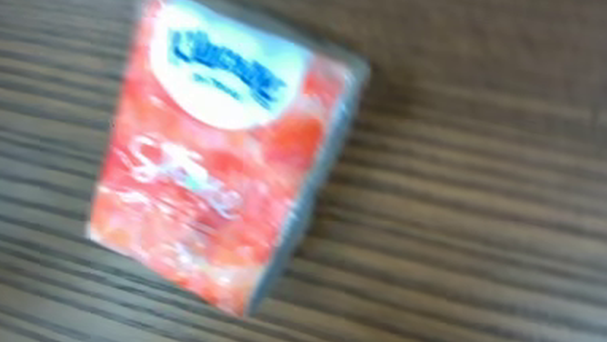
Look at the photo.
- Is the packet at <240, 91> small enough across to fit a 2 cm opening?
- no
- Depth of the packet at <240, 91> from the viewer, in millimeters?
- 119 mm
